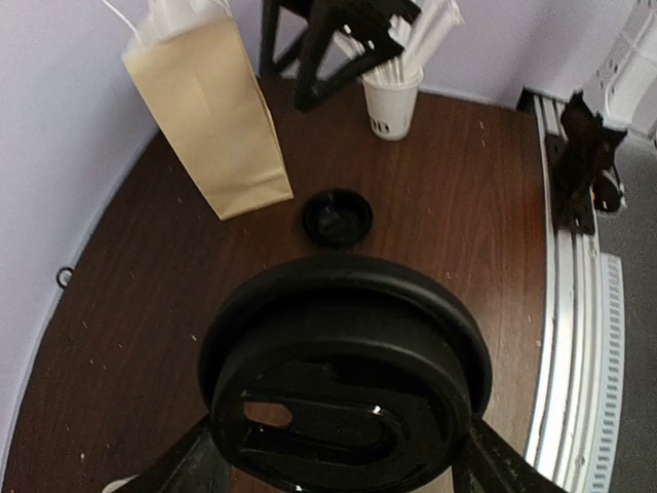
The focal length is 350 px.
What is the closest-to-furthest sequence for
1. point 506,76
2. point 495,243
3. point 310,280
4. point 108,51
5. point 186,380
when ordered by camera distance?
1. point 310,280
2. point 186,380
3. point 495,243
4. point 108,51
5. point 506,76

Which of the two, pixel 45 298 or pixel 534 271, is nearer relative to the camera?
pixel 534 271

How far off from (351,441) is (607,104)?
1.423ft

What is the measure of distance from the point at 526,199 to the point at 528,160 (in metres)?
0.082

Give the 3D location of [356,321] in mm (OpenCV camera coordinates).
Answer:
(4, 14, 73)

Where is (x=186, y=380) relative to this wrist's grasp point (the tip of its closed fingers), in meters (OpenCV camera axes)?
(-0.185, 0.097, 0.281)

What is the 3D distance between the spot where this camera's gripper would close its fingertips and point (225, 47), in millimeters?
323

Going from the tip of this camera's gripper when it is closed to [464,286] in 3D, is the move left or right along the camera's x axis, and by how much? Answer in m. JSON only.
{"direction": "right", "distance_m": 0.152}

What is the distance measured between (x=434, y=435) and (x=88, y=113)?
66.3cm

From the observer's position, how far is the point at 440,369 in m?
0.070

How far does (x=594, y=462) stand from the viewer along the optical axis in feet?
0.904

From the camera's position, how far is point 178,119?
314 millimetres

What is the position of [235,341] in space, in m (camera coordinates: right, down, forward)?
(-0.026, 0.022, 0.085)

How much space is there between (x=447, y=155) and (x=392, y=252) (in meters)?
0.188

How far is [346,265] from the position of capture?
7.9 centimetres

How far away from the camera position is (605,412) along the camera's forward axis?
0.984 feet

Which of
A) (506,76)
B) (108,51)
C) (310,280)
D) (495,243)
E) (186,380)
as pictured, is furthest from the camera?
(506,76)

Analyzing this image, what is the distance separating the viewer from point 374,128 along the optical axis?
51.2cm

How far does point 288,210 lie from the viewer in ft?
1.546

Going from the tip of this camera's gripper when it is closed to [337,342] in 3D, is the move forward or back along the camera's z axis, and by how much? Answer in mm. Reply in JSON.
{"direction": "back", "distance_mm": 24}

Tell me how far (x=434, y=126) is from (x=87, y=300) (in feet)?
2.035

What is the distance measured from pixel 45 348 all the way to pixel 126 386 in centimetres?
19.8

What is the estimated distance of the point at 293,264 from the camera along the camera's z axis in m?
0.082

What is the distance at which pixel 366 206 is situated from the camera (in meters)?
0.437

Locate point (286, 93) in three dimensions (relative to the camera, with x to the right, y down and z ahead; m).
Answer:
(-0.096, -0.306, 0.596)

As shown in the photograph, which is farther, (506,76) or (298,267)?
(506,76)
